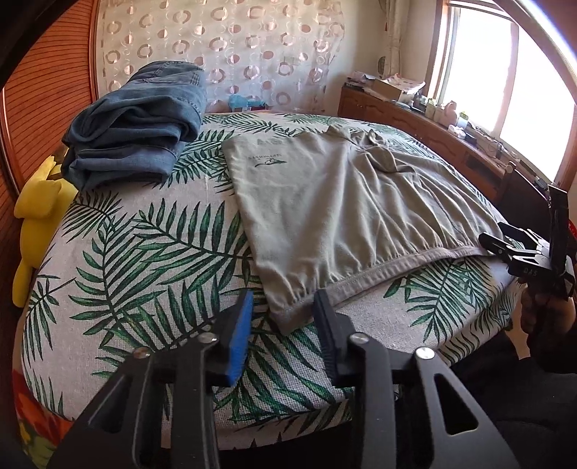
Q: What distance is the palm-leaf cover @ [144, 253] from the camera at?
Options: 66 mm | 139 mm
A: 139 mm
Q: Which is nearer to the camera, would you say: the spot at [412, 242] or the spot at [437, 153]?
Options: the spot at [437, 153] | the spot at [412, 242]
A: the spot at [412, 242]
Q: Estimate how far the palm-leaf cover @ [144, 253] lies from the spot at [433, 127] in the physical scene.
Options: 1620 mm | 472 mm | 712 mm | 1074 mm
A: 1620 mm
Q: What's the z-distance of the spot at [433, 127] from the camera?
Options: 1066 mm | 4102 mm | 2092 mm | 544 mm
A: 1066 mm
